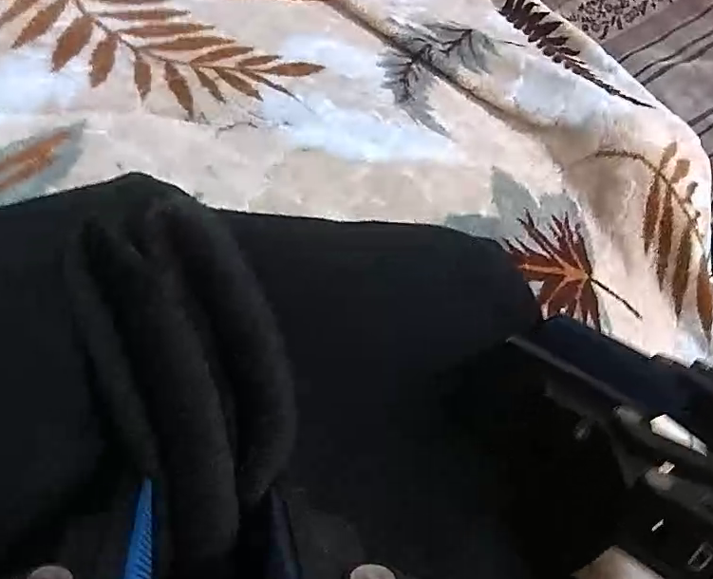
(1) Estimate depth: the point at (x=491, y=407). Use cm. Round it. Leave out the unit.
Solution: 16
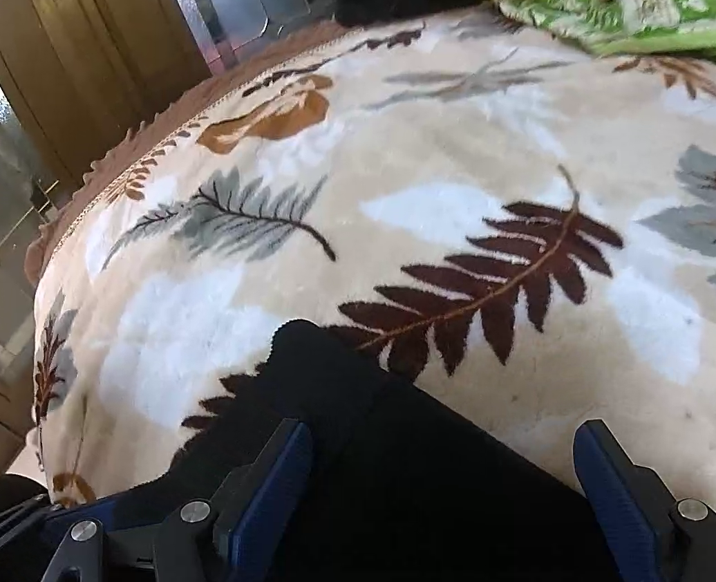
(2) Estimate depth: the point at (x=528, y=574). Use cm. Round it. Leave out the unit.
Solution: 9
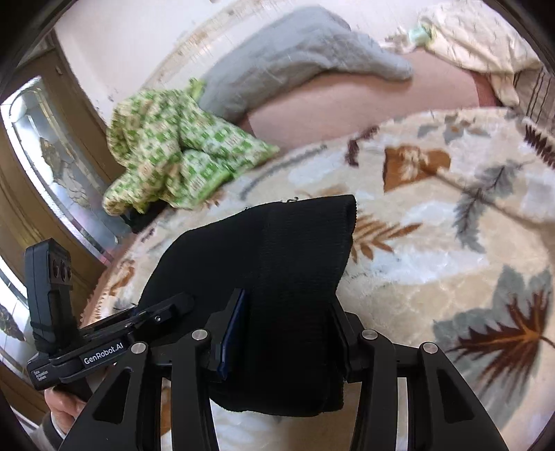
(3) Estimate depth: the point at (x=362, y=211). Use cm. Round it. Leave out the unit.
Solution: 25
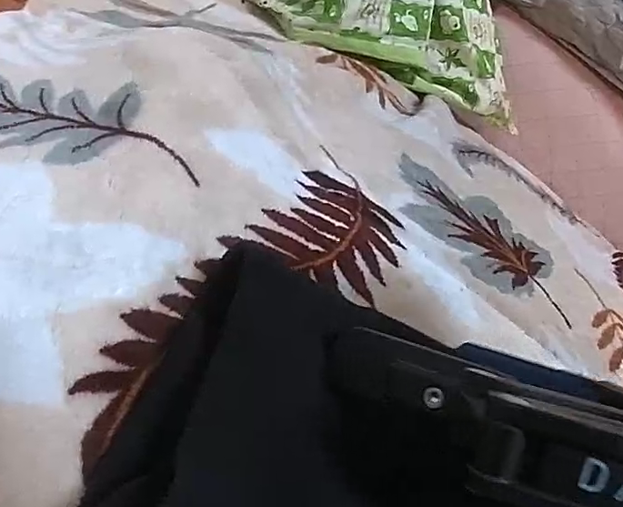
(4) Estimate depth: the point at (x=31, y=380). Use cm. Round it. Leave out the unit.
Solution: 12
